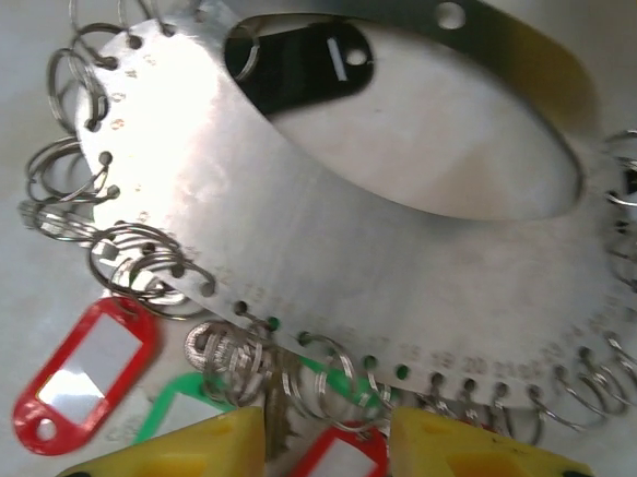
Turn the image a quarter turn counterclockwise. Which of the red-tagged key @ (341,469) or the red tag @ (108,349) would then be further left?
A) the red tag
B) the red-tagged key
=> A
If the aim is to nudge the green tag @ (180,406) so it ends up further from the red-tagged key @ (341,469), should the gripper contact the green tag @ (180,406) on its right or left side from the camera's perspective?
A) left
B) right
=> B
Pulling the green tag @ (180,406) to centre it in the picture: is the trailing edge its right or left side?
A) right
B) left
=> B
In this photo, which edge of the red-tagged key @ (341,469) faces toward the red tag @ (108,349): left or right?
A) right
B) left
=> B
